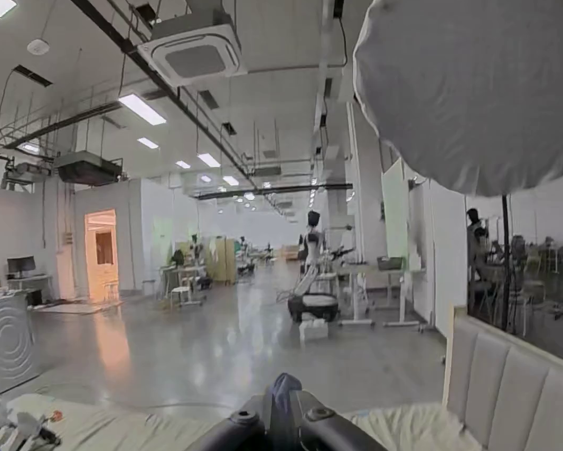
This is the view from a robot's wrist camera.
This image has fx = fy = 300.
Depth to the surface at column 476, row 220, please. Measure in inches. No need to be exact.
170 inches.
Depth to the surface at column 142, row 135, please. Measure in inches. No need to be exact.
291 inches.
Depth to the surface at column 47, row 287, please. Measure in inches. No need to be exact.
232 inches.
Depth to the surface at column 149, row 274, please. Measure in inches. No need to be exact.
262 inches.
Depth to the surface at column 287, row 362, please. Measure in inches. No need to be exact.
106 inches.
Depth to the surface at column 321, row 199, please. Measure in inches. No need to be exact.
291 inches.
